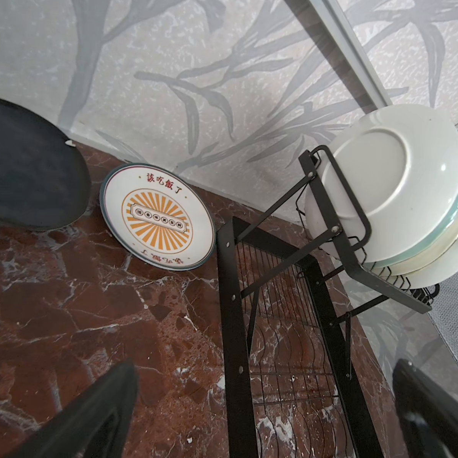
Q: If the robot turns its camera a little to the right, does the orange-sunburst white plate near (158, 218) move toward the middle of the view?
A: No.
Q: Which way should the camera turn, right or left, for the orange-sunburst white plate near (158, 218) to leave the frame before whatever is at the centre of the current view does?
A: Right.
